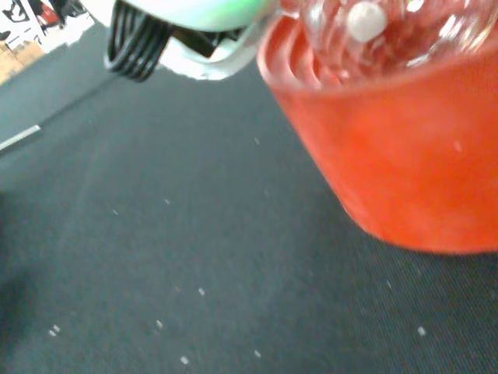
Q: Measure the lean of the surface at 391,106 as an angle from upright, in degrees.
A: 1
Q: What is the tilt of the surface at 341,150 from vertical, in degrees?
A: 0
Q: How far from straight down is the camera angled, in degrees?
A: 58
